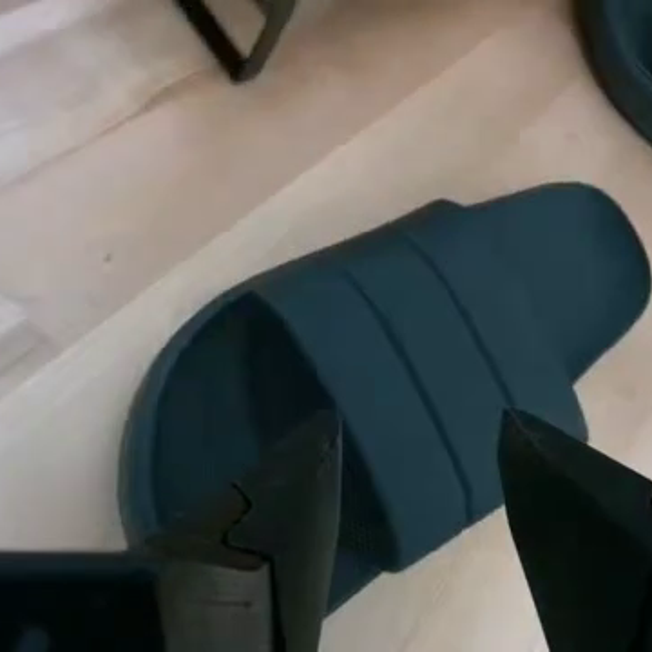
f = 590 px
Suppose someone pokes the black slide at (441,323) so it slides right in the picture; does it go away from the centre or toward the centre of the frame?
Options: toward the centre | away from the centre

away from the centre

Gust hitting the black slide on its centre-facing side: would it move right or left in the photo?
Options: left | right

right

